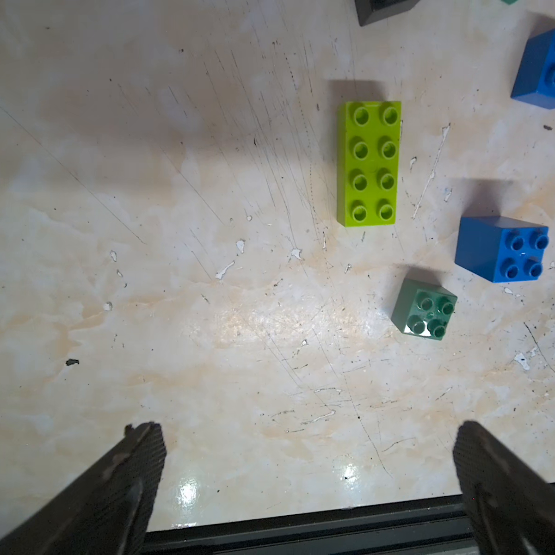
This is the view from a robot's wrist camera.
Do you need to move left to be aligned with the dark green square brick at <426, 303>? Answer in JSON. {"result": false}
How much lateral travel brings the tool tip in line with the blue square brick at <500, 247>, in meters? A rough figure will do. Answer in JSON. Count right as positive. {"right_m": 0.11}
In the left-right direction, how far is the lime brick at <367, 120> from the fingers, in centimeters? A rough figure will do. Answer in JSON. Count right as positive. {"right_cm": 3}
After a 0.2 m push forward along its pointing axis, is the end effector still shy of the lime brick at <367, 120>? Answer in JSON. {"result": false}
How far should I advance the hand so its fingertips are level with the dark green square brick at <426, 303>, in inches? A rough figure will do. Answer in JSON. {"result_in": 4}
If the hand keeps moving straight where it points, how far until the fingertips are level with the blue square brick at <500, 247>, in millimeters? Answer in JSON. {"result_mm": 105}
